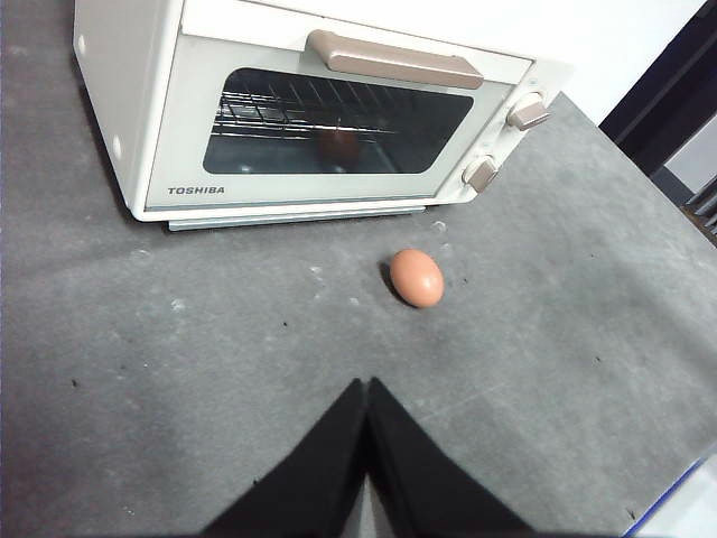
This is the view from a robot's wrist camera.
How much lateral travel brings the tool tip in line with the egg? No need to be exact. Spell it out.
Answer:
right four centimetres
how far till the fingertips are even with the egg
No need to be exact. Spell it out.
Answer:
thirty-two centimetres
